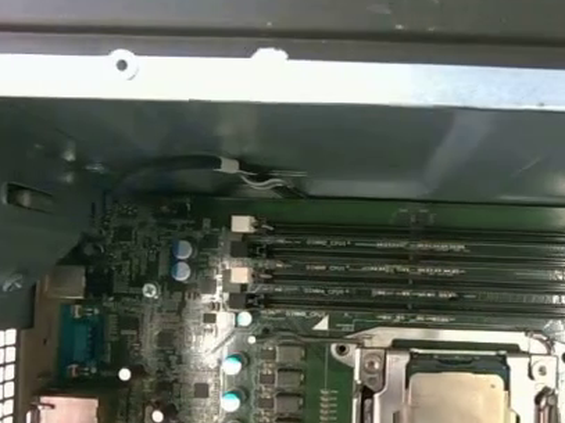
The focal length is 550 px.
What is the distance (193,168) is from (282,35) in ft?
0.34

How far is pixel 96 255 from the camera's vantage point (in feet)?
0.78

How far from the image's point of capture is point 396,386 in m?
0.21

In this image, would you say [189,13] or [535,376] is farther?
[535,376]

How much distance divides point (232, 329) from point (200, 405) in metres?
0.04

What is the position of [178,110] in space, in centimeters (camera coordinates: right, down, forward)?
(-2.5, -2.5, 14.2)

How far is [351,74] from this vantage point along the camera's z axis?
0.09 m

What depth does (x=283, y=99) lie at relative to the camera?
87mm

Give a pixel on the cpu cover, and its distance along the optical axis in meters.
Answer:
(542, 383), 0.208 meters

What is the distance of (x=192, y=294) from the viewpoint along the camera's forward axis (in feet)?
0.77

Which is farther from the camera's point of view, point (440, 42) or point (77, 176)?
point (77, 176)

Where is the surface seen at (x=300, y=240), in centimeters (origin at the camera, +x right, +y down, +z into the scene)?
(0.8, 1.2, 23.1)

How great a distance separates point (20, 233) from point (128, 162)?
0.04 metres

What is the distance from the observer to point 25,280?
18.1 cm

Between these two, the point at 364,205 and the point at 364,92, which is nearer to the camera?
the point at 364,92

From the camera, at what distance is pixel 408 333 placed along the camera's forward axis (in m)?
0.22

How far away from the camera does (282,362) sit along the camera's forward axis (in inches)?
8.70

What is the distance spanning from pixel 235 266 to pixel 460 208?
0.310 feet
